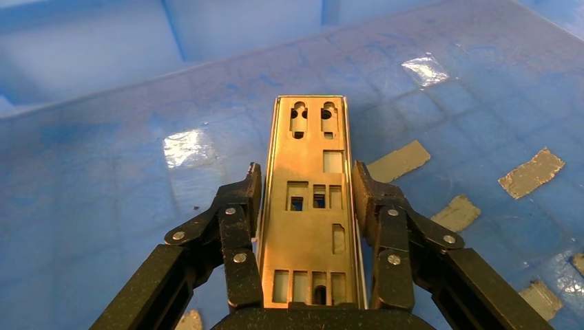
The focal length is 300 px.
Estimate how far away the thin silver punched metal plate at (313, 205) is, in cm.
15.2
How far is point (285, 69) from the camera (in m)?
0.227
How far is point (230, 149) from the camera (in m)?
0.189
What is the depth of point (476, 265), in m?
0.093
